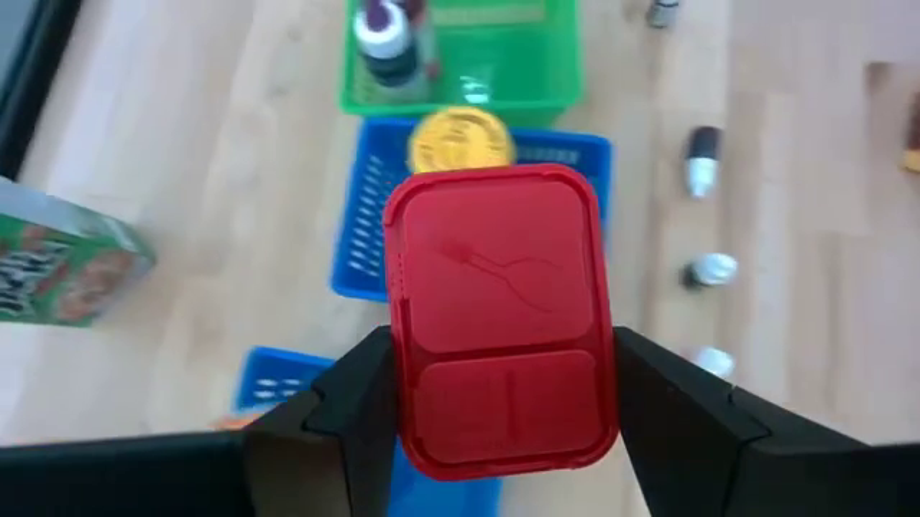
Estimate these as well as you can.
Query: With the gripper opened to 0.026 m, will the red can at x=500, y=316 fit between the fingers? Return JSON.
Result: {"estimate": false}
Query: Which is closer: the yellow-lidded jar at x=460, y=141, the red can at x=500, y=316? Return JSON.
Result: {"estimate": "red can"}
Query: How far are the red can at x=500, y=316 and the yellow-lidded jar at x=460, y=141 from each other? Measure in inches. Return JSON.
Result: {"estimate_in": 5.7}
